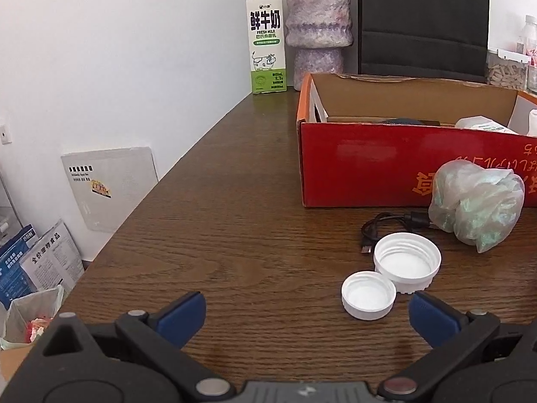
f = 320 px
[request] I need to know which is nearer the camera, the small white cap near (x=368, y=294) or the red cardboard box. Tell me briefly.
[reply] The small white cap is closer.
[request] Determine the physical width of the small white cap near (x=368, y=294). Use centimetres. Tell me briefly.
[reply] Just about 3.0 centimeters.
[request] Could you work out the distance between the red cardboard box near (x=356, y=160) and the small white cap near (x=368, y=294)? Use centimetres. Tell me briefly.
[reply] I get 10.1 centimeters.
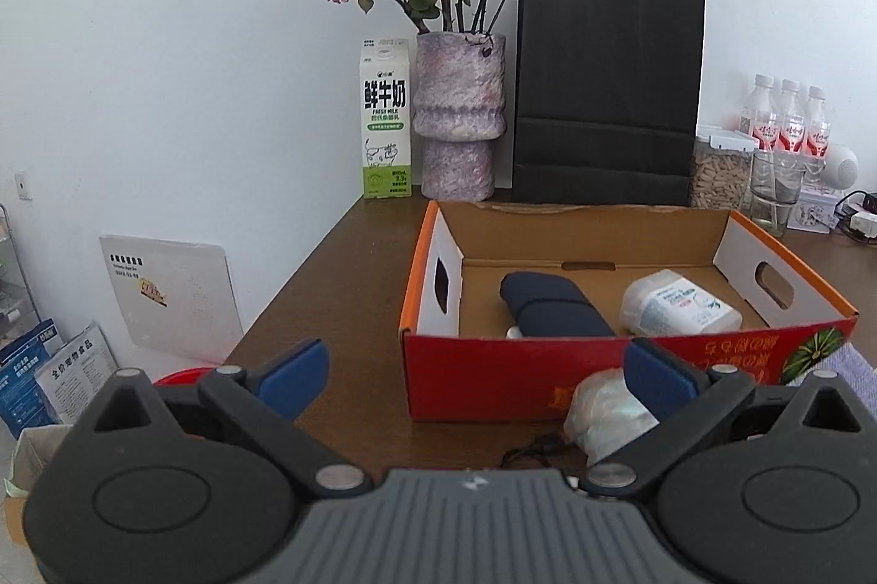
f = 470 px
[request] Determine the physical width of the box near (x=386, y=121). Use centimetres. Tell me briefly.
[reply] Just about 7.0 centimeters.
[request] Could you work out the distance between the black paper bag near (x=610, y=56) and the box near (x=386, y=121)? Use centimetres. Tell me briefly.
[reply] I get 32.6 centimeters.
